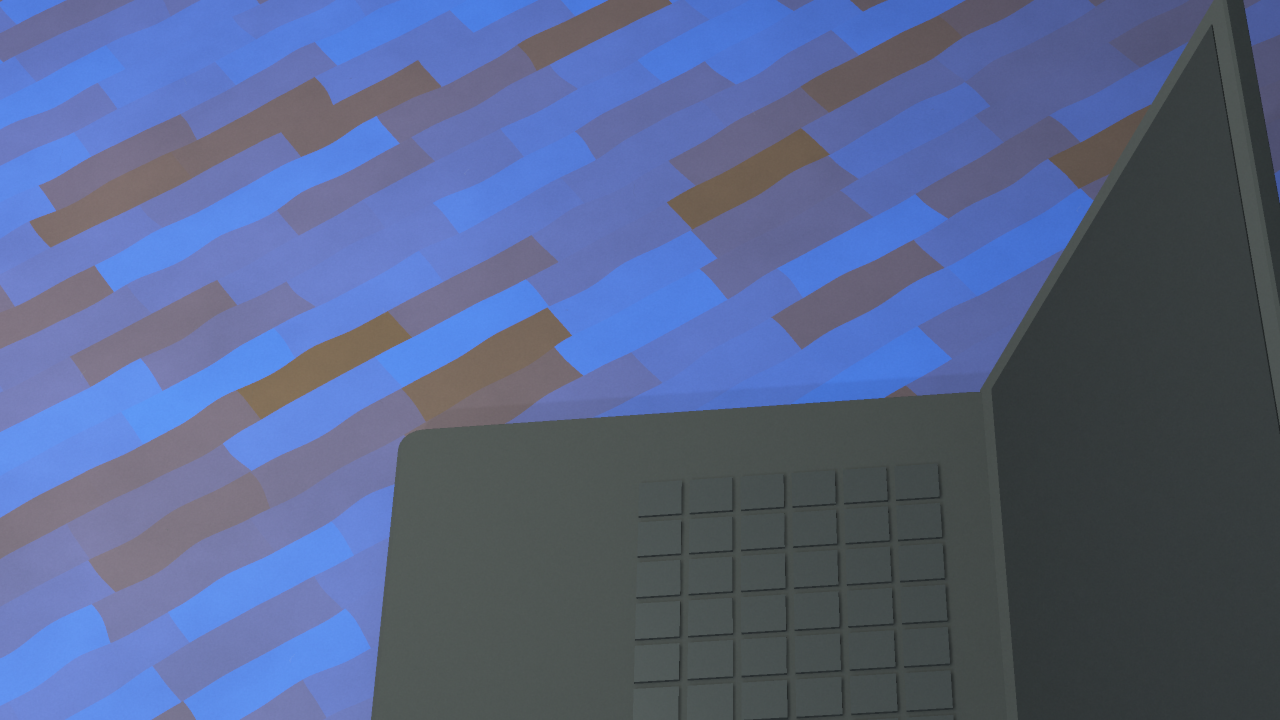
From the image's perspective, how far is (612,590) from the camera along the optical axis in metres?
1.082

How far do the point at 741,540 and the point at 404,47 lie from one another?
1.116ft

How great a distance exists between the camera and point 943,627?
1050 mm

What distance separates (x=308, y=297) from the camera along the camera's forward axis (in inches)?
48.09

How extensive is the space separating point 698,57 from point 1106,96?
17.7cm

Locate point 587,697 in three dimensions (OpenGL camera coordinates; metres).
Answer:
(-0.018, -0.119, -1.050)

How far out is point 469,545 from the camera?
110.5 cm

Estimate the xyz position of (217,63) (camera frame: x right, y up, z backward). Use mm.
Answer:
(-188, 132, -1330)

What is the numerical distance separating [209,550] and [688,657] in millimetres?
200

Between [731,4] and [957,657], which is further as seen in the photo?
[731,4]

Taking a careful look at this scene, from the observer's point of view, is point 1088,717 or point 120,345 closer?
point 1088,717

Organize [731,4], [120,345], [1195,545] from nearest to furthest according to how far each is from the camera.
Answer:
1. [1195,545]
2. [120,345]
3. [731,4]

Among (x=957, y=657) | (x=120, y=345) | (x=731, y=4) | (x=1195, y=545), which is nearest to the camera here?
(x=1195, y=545)

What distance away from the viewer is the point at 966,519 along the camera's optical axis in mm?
1083

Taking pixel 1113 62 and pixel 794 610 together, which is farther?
pixel 1113 62

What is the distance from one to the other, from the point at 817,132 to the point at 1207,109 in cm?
30.4

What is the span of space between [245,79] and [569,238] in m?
0.188

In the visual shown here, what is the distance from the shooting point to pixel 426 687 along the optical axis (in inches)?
41.82

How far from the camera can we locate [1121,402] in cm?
98.3

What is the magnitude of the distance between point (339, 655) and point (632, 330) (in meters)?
0.186

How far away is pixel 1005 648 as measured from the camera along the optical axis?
1.039m

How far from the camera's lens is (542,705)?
3.446 feet

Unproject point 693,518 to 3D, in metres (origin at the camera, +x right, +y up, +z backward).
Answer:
(0.020, -0.058, -1.100)
